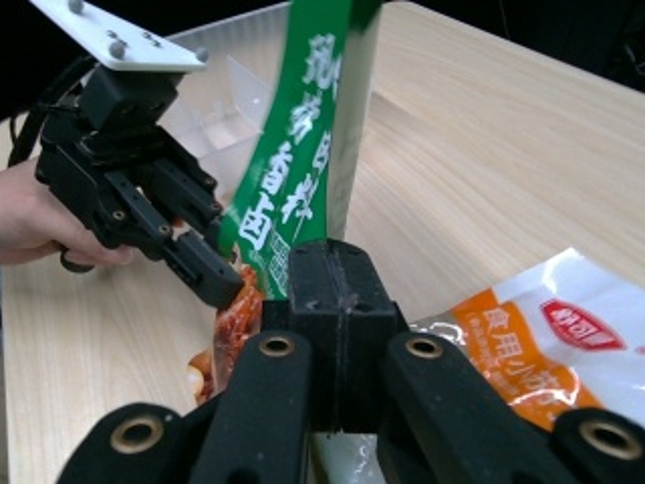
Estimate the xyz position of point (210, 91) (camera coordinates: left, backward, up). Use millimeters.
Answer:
(116, -445, 156)

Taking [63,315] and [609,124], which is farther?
[609,124]

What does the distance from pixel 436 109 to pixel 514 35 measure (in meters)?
1.182

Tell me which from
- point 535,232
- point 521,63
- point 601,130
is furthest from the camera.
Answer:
point 521,63

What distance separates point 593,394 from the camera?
20.3 cm

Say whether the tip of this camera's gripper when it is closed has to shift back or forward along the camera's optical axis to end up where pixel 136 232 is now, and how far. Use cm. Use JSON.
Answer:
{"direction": "forward", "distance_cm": 9.8}

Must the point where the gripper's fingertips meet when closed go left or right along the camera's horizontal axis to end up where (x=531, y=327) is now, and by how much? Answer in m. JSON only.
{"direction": "right", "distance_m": 0.112}

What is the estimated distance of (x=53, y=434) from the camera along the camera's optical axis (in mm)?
239

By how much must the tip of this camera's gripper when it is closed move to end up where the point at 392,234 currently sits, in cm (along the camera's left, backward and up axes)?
(-5.4, -22.8, 1.2)

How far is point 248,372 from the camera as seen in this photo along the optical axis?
6.4 cm

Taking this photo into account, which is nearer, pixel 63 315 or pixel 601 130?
pixel 63 315

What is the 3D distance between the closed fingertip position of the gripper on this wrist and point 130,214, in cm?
14.1

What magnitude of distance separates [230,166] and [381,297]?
0.293m

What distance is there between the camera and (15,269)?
0.331 meters

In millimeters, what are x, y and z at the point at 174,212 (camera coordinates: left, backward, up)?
(90, -257, 18)

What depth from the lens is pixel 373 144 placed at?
1.391 ft

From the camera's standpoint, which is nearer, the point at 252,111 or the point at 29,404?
the point at 29,404

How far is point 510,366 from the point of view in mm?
232

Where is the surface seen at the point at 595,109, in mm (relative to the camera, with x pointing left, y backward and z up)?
(-260, -445, 127)

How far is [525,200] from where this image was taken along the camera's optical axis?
14.18 inches

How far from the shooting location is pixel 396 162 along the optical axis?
40.2 cm

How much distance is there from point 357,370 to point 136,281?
0.920ft

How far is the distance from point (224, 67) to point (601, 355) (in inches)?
15.58

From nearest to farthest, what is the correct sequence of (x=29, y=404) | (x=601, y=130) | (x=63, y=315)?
(x=29, y=404) < (x=63, y=315) < (x=601, y=130)

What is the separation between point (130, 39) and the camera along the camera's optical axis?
0.677ft

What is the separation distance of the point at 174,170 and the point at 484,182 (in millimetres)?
254

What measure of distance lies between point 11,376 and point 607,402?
0.330 m
